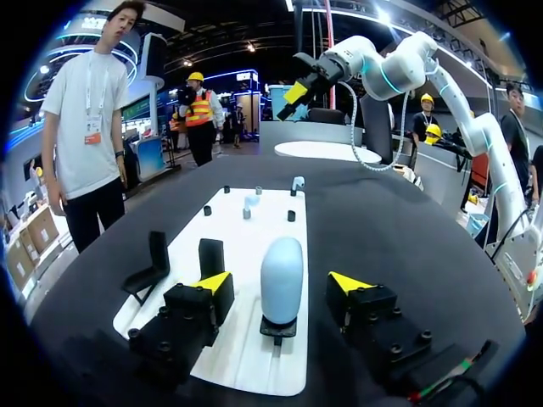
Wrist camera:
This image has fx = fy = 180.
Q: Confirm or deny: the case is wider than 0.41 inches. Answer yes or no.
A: Yes.
